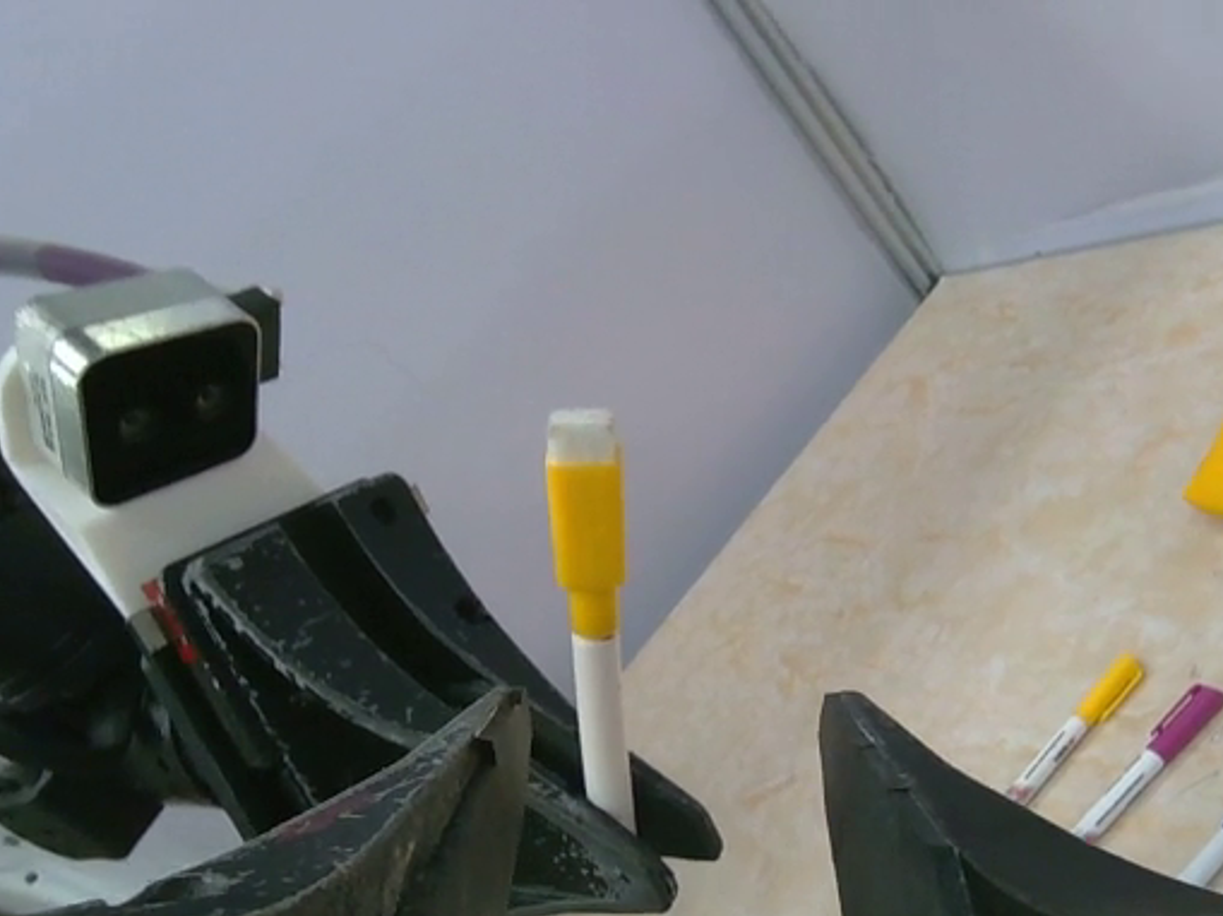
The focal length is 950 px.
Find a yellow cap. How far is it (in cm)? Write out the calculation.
Location: (1125, 674)
Edges: (1086, 719), (1136, 661)
Apparent size = sqrt((1136 - 1086)^2 + (719 - 661)^2) = 77 px
Real size ≈ 3.8 cm
Distance = focal length * real size / apparent size = 950 * 3.8 / 77 = 46.9 cm
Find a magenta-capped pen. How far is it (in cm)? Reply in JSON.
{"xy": [1200, 703], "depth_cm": 42.0}
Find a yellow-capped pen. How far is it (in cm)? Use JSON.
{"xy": [587, 515], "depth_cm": 16.2}
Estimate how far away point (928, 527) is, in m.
0.667
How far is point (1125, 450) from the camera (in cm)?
58.1
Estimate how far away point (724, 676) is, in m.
0.717
